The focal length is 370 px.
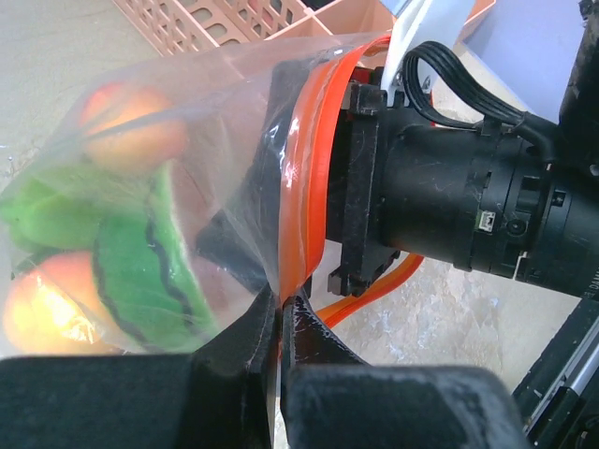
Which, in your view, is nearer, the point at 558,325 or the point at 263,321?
the point at 263,321

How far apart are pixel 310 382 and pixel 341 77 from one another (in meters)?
0.110

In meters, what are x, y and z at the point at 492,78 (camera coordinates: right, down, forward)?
(0.223, -0.177, 0.427)

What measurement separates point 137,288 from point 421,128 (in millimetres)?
166

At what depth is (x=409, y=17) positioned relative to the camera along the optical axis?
131 millimetres

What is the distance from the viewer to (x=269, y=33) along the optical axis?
0.338 m

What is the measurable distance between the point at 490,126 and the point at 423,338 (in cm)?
22.7

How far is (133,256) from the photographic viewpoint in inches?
7.89

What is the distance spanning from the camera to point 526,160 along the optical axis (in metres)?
0.123

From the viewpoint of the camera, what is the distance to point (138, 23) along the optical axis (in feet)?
1.116

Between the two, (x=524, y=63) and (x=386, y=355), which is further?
(x=524, y=63)

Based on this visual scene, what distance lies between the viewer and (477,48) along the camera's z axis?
460 millimetres

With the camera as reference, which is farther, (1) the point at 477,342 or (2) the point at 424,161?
(1) the point at 477,342

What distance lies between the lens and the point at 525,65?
0.434m

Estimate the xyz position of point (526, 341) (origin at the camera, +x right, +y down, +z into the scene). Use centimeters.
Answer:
(20.4, 10.5, 33.0)

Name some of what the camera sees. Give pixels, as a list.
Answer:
- clear zip-top plastic bag (214, 112)

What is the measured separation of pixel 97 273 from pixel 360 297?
0.487 feet

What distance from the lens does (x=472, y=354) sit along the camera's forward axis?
0.316 m
